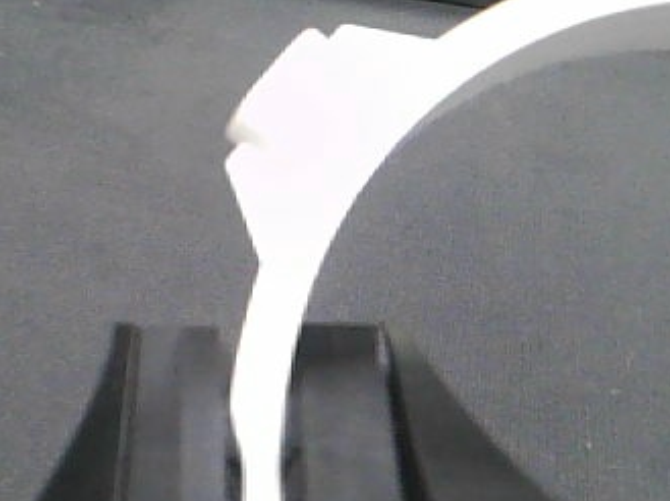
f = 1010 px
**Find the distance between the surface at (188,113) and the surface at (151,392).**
71.4 cm

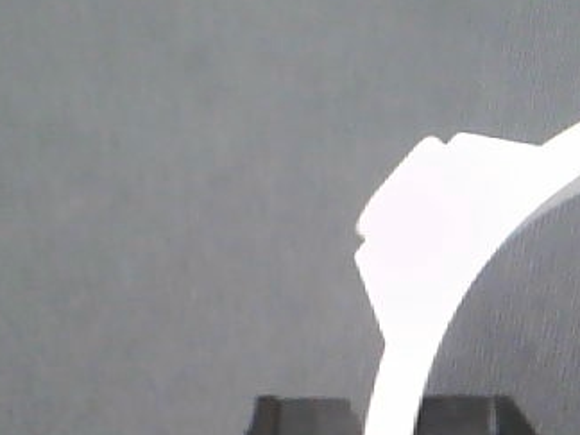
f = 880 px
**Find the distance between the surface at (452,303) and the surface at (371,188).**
29.2 cm

